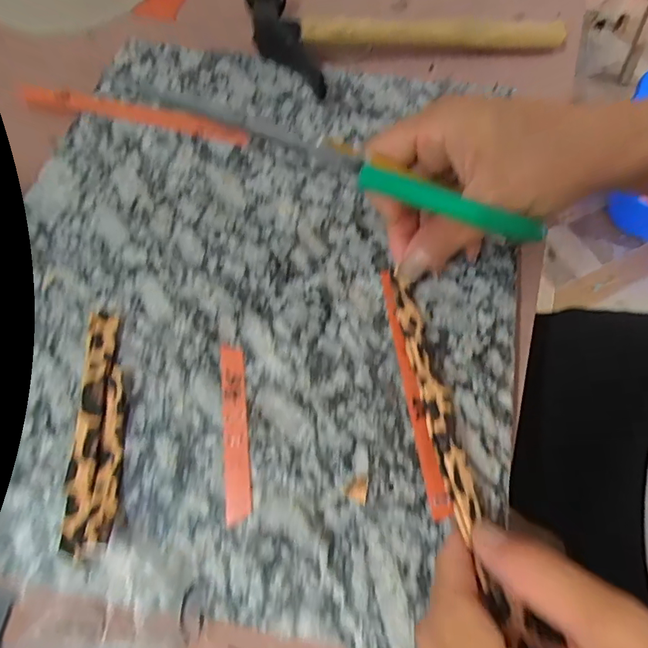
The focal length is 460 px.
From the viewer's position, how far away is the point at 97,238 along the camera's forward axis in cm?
27.5

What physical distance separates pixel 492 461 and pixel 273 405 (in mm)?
110

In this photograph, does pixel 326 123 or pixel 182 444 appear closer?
pixel 182 444

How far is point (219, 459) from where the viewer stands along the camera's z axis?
220 millimetres

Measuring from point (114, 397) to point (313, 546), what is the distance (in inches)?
4.69

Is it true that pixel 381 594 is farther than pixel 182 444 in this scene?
No

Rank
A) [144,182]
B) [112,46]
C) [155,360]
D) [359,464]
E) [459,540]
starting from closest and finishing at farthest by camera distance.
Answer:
[459,540] < [359,464] < [155,360] < [144,182] < [112,46]

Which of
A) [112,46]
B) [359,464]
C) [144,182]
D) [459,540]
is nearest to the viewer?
[459,540]

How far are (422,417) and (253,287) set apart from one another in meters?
0.116

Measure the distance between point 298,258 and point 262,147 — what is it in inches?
3.58

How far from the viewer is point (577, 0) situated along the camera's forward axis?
44.5 centimetres

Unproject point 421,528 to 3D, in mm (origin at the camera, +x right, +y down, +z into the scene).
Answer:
(44, 92, 207)

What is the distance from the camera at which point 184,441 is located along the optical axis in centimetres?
22.2

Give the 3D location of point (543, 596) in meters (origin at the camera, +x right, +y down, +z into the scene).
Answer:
(0.074, 0.092, 0.154)

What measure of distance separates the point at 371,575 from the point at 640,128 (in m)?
0.224

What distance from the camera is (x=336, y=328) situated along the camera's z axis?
0.823 ft

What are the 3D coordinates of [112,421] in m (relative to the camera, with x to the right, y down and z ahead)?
(-0.102, 0.047, 0.223)

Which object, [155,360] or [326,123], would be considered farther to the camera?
[326,123]

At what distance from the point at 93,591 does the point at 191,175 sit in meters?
0.233

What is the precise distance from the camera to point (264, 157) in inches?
11.94

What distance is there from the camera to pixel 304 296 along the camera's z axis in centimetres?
25.8

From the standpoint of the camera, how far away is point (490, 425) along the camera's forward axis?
227 mm

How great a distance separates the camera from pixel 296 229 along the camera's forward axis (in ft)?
0.913
